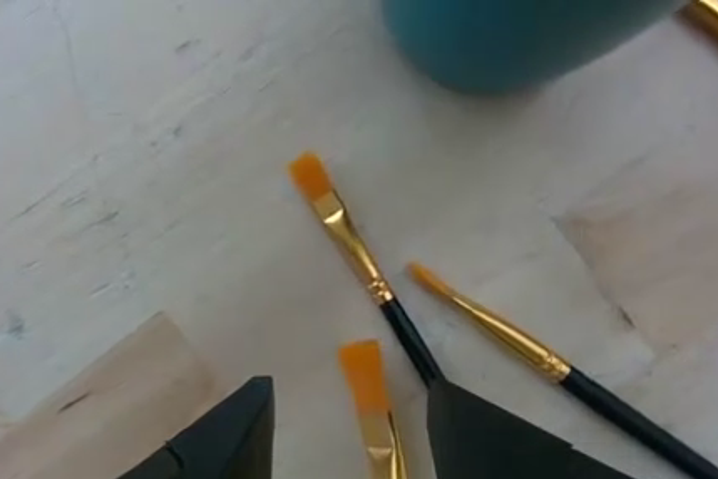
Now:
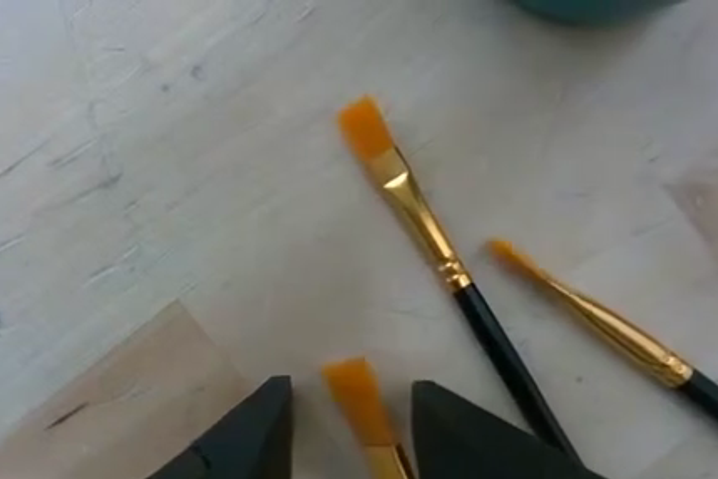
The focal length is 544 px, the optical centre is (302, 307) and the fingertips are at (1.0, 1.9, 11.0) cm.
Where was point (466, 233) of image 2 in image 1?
[391, 257]
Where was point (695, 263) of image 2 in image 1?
[577, 282]
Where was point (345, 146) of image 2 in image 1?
[295, 189]
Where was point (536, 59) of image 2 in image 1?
[445, 123]
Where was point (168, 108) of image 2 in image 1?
[155, 160]
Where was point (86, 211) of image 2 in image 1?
[90, 241]
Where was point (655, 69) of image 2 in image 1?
[542, 129]
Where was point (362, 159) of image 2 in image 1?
[308, 200]
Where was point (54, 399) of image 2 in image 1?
[64, 389]
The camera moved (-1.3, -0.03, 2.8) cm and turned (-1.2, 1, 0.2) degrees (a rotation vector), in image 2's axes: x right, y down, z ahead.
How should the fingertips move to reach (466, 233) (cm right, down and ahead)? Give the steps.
Same point in image 1: (391, 257)
Lens distortion: small
Without the rotation = (391, 257) rotated by (1.2, -1, -0.2) degrees = (381, 245)
Disparity in x = 381 - 466 = -85 px
Pixels from centre = 381 - 302 = 79 px
Depth = (focal length × move right - pixels from centre × move ahead) / disparity = (544 × (-1.3) - 79 × 2.8) / (-85) = (-707.2 - 221.2) / (-85) = -928.4 / (-85) = 10.9 cm
Right of the camera = (x - centre x) × depth / focal length = (466 - 302) × 10.9 / 544 = 3.3 cm
Down from the camera = (y - centre y) × depth / focal length = (233 - 307) × 10.9 / 544 = -1.5 cm
Offset = (right, down, depth) - fingertips = (3.3, -1.5, 10.9) - (1.0, 1.9, 11.0) = (2.3, -3.4, -0.1) cm
Between the fingers? no
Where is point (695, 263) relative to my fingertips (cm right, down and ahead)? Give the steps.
Same point in image 1: (577, 282)
Lens distortion: small
Without the rotation = (577, 282) rotated by (1.2, -1, -0.2) degrees = (565, 270)
Disparity in x = 565 - 695 = -130 px
Pixels from centre = 565 - 302 = 263 px
Depth = (focal length × move right - pixels from centre × move ahead) / disparity = (544 × (-1.3) - 263 × 2.8) / (-130) = (-707.2 - 736.4) / (-130) = -1443.6 / (-130) = 11.1 cm
Right of the camera = (x - centre x) × depth / focal length = (695 - 302) × 11.1 / 544 = 8.0 cm
Down from the camera = (y - centre y) × depth / focal length = (263 - 307) × 11.1 / 544 = -0.9 cm
Offset = (right, down, depth) - fingertips = (8.0, -0.9, 11.1) - (1.0, 1.9, 11.0) = (7.0, -2.8, 0.1) cm
Between the fingers? no
